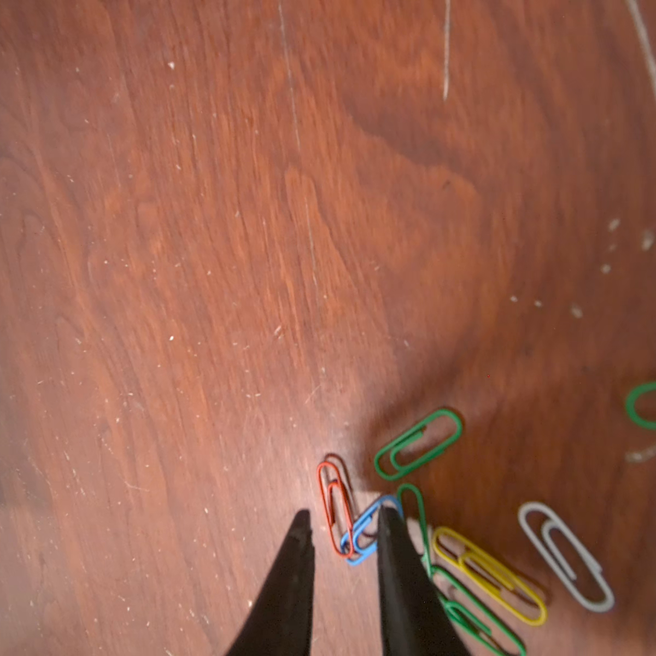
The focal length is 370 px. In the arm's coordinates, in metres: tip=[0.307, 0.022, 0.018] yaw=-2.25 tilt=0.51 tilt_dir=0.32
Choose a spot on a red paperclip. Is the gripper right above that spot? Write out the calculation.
Red paperclip: at (336, 505)
Spot straight below the gripper: (367, 507)
Offset right in the picture ~ -0.010 m
Offset up in the picture ~ -0.003 m
Picture right, in the arm's axes = (cos(yaw), sin(yaw)) = (cos(-2.25), sin(-2.25)) = (-0.628, -0.778)
Picture up, in the arm's axes = (-sin(yaw), cos(yaw)) = (0.778, -0.628)
Move = offset right * picture right + offset up * picture up = -0.010 * (-0.628, -0.778) + (-0.003) * (0.778, -0.628) = (0.004, 0.010) m
New position = tip + move = (0.307, 0.022) + (0.004, 0.010) = (0.311, 0.032) m
Distance to move = sqrt(0.004**2 + 0.010**2) = 0.011 m
Lined up (within 0.02 m)? 0.011 < 0.02, so yes
